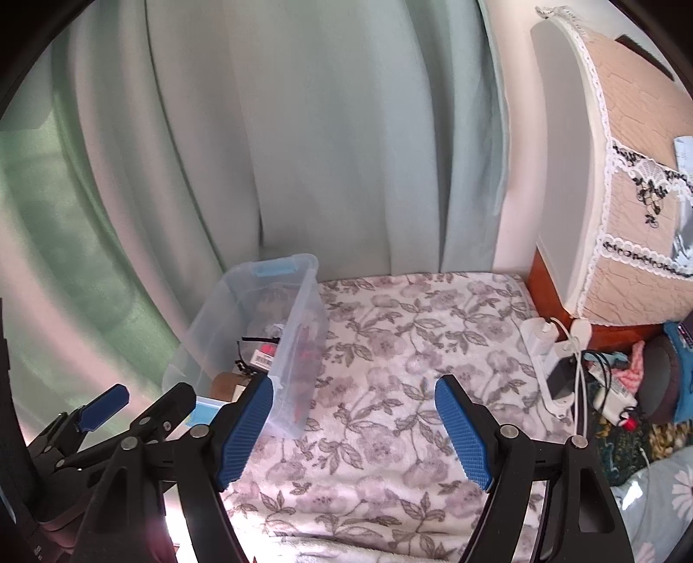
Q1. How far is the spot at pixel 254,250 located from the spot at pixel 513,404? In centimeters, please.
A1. Approx. 58.9 cm

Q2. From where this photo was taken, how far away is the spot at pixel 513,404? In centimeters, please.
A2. Approx. 34.4 cm

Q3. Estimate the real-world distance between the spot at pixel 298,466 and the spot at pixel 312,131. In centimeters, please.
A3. Approx. 53.1 cm

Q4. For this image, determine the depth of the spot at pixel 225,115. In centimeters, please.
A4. Approx. 33.4 cm

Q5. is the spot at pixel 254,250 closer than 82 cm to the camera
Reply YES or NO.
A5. YES

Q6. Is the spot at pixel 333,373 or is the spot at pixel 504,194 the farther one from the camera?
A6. The spot at pixel 333,373

